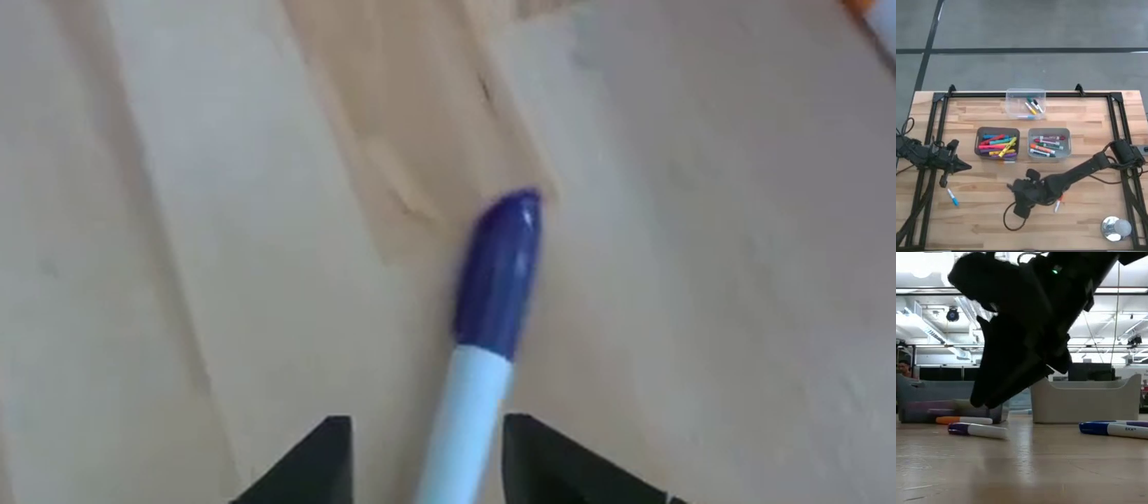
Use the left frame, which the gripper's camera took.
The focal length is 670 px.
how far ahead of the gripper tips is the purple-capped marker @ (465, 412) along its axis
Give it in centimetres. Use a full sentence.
The gripper's remaining advance to be level with the purple-capped marker @ (465, 412) is 2.5 centimetres.
